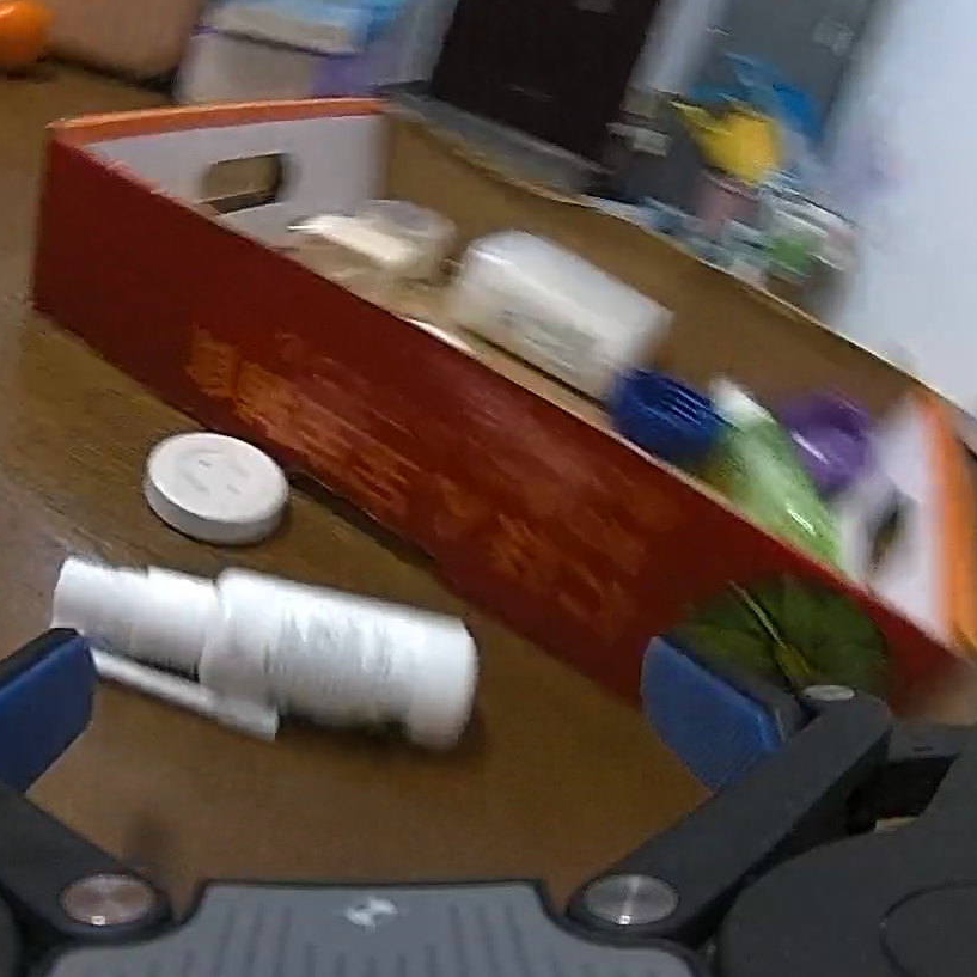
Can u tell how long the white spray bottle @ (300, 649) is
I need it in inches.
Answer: 3.9 in
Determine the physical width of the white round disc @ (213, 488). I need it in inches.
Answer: 1.7 in
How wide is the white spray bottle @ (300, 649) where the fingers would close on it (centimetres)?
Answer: 3.6 cm
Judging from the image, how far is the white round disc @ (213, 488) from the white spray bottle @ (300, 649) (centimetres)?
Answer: 7.4 cm
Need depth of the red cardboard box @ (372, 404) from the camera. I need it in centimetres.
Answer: 24.9 cm
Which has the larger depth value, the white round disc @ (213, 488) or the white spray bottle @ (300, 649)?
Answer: the white round disc
